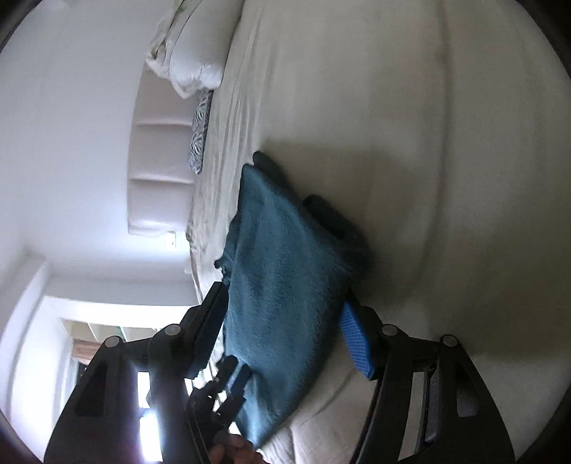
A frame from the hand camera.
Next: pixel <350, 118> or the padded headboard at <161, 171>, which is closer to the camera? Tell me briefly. That would be pixel <350, 118>.
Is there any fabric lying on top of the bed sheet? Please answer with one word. Yes
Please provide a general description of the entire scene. The view shows a bedroom at a tilted angle, with a dark blue-green cloth lying on a bed covered by a pale sheet. Pillows and a light padded headboard are visible beyond it, and bright light enters at the lower left. Black gripper fingers extend into the foreground near the cloth.
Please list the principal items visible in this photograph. The photograph shows a bed with a pale sheet, a dark blue-green cloth, pillows, a padded headboard, and black gripper fingers.
